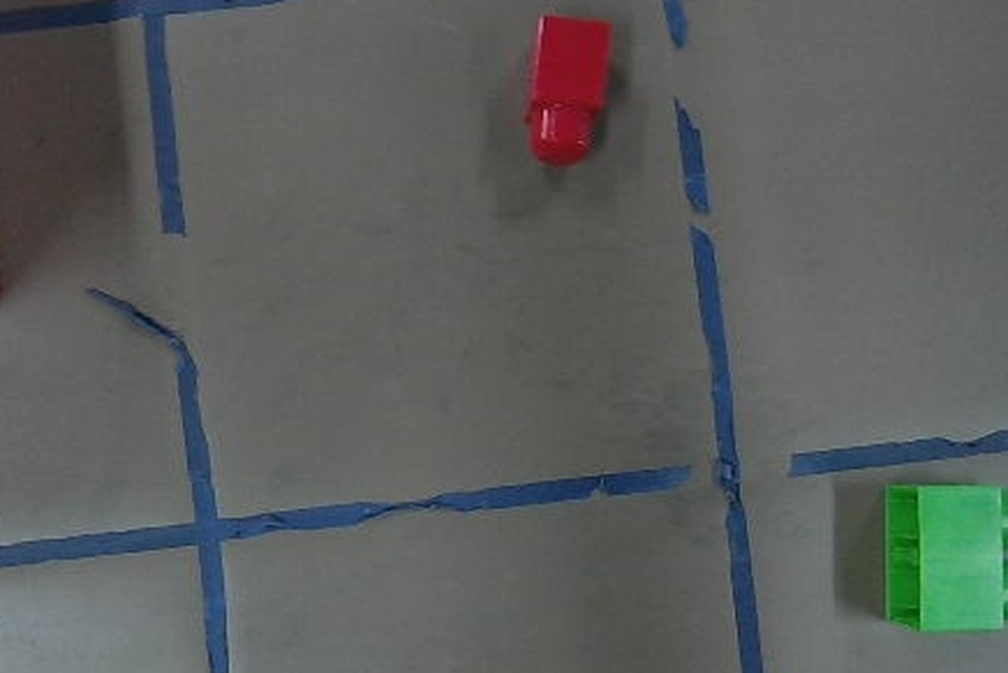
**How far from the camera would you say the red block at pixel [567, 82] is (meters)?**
I'd say 0.457m.

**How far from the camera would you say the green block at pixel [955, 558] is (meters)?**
I'd say 0.459m.

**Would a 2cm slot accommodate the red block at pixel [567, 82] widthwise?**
No

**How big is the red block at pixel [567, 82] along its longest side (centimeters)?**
It measures roughly 6.0cm.

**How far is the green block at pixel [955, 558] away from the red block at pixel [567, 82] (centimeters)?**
approx 26.2cm

